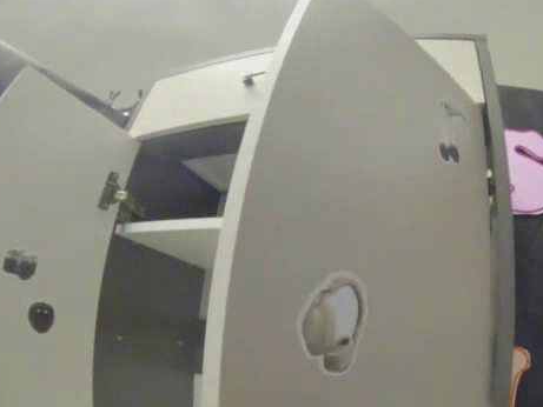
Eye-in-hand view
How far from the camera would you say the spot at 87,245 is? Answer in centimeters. 46.2 centimeters
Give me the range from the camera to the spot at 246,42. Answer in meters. 1.478 meters
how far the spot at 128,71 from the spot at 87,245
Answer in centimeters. 97.8 centimeters
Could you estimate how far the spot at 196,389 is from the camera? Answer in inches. 25.5 inches
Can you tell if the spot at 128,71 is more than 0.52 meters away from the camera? yes
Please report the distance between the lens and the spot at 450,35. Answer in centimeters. 42.5 centimeters
